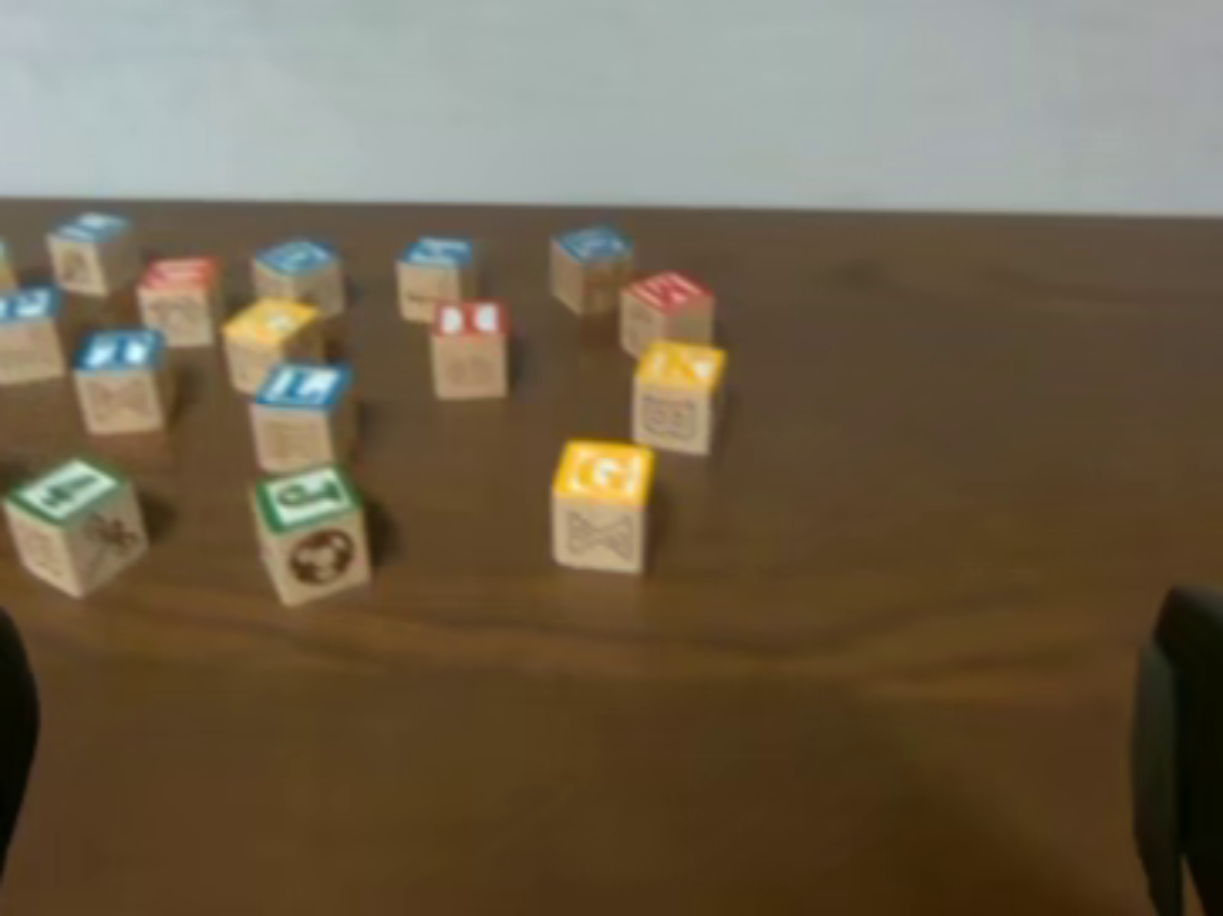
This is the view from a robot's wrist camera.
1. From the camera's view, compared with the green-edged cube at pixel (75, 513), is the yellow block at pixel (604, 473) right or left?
right
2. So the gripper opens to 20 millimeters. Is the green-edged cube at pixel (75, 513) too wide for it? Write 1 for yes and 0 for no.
1
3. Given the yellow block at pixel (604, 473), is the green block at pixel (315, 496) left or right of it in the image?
left
